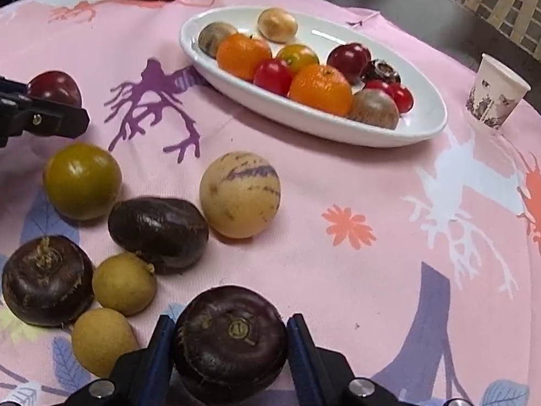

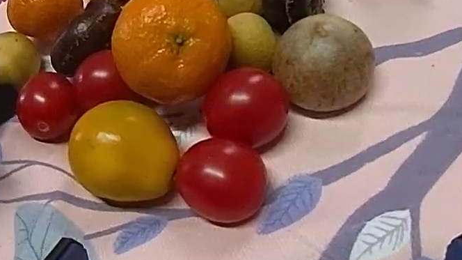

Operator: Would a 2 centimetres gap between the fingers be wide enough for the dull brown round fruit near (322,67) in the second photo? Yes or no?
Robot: no
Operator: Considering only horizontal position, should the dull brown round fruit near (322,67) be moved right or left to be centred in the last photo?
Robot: left
